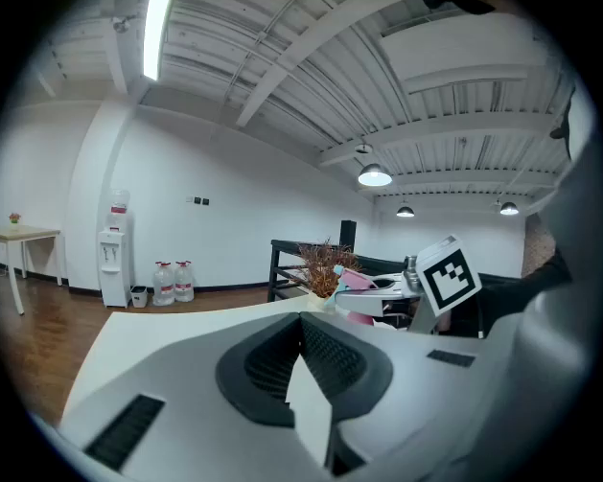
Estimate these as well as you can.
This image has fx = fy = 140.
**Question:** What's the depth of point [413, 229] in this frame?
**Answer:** about 4.168 m

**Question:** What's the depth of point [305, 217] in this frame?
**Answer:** about 3.083 m

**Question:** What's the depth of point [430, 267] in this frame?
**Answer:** about 0.126 m

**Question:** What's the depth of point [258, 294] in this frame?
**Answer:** about 2.244 m

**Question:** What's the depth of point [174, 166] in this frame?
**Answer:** about 1.463 m

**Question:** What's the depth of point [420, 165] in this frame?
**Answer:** about 2.861 m

